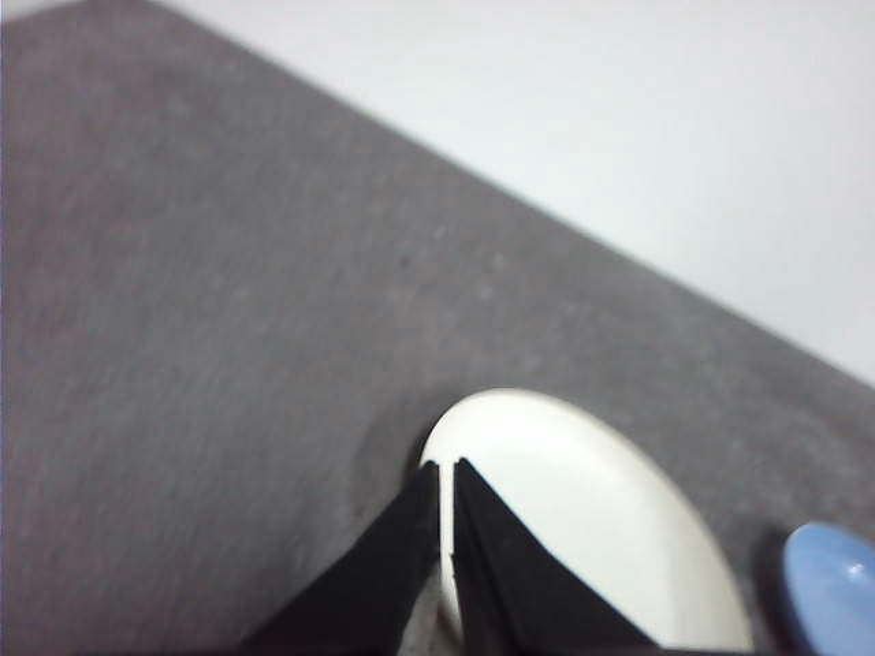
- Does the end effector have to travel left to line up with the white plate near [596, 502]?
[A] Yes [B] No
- [B] No
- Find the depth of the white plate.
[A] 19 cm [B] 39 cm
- [B] 39 cm
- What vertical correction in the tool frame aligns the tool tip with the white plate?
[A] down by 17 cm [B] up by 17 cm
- [A] down by 17 cm
